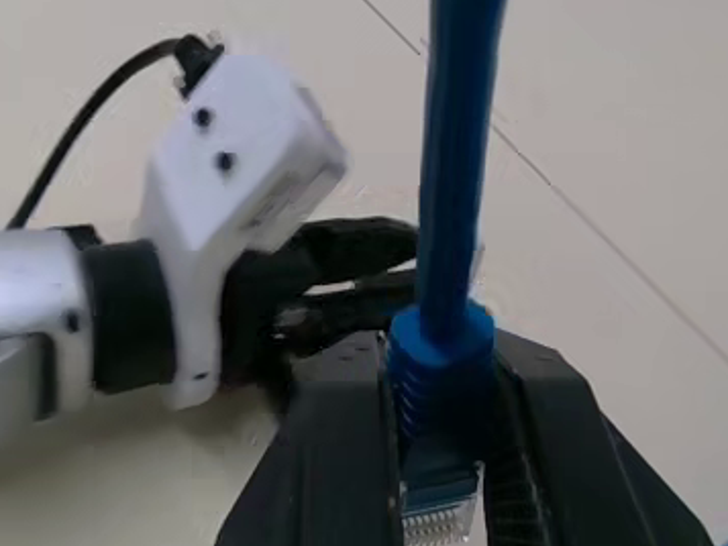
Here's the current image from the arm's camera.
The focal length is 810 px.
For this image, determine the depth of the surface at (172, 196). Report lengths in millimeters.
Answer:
Approx. 231 millimeters.
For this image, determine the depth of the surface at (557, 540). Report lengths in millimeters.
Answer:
Approx. 64 millimeters.
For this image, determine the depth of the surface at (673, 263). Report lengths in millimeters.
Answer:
Approx. 398 millimeters.
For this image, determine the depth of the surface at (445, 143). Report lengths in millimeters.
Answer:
Approx. 66 millimeters.
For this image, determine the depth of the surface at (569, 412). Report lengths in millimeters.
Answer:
Approx. 74 millimeters.
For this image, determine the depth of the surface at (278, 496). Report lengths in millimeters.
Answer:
Approx. 67 millimeters.
